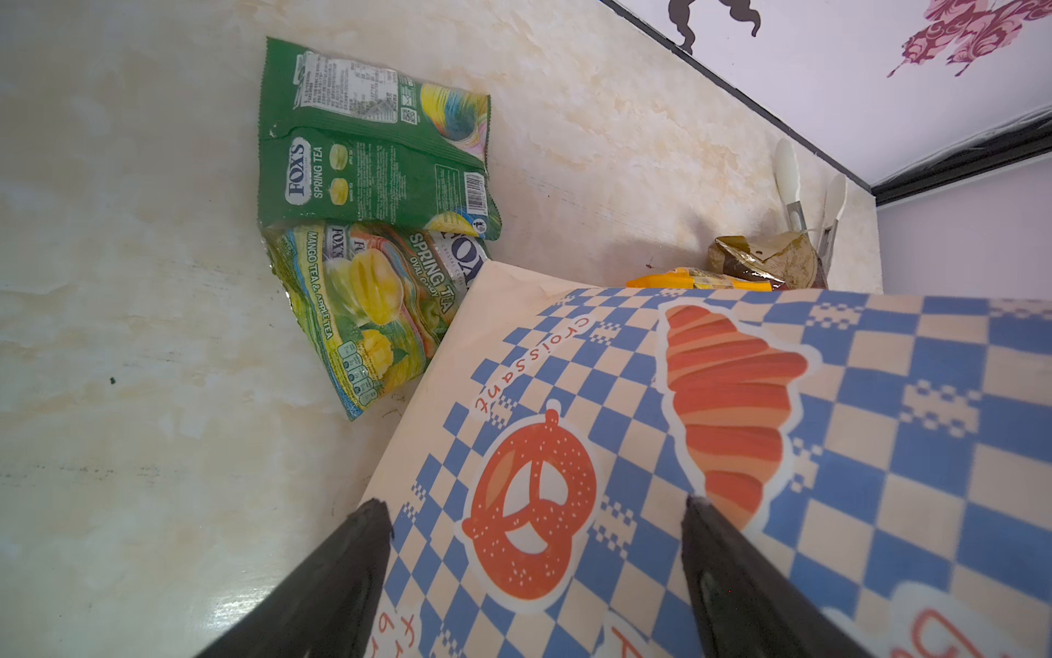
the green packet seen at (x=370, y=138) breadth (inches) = 4.6
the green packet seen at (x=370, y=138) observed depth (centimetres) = 26.8
